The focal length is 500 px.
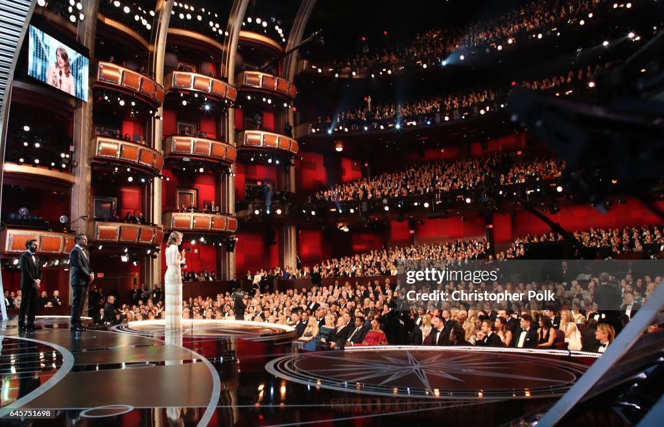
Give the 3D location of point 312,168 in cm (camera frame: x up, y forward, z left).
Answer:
(297, 3262, 126)

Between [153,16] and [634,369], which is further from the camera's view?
[153,16]

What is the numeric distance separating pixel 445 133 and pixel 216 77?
13.7 meters

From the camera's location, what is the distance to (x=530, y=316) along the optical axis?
870 cm

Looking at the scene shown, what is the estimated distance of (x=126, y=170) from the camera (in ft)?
70.9

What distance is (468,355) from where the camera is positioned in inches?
265

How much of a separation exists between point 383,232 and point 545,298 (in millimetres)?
23060

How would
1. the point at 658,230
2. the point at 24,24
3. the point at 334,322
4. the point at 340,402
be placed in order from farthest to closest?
1. the point at 658,230
2. the point at 334,322
3. the point at 24,24
4. the point at 340,402

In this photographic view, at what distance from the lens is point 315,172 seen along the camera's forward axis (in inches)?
1292

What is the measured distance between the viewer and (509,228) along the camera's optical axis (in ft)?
98.2

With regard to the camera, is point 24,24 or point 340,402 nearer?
point 340,402

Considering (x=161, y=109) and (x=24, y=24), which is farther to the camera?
(x=161, y=109)

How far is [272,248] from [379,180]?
25.7ft

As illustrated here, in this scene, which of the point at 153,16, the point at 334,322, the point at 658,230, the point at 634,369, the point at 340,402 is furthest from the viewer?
the point at 153,16

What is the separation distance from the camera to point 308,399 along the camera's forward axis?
418 centimetres

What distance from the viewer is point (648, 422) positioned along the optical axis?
227 cm

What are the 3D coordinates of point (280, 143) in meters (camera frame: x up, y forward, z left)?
(3.93, 27.95, 2.91)

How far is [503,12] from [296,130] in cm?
1503

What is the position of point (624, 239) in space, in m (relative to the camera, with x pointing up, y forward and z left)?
(-1.02, 19.22, -11.34)

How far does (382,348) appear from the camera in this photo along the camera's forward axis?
755cm

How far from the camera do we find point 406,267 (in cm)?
1953

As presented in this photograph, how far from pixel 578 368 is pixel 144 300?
63.7 feet

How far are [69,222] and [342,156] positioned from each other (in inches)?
721
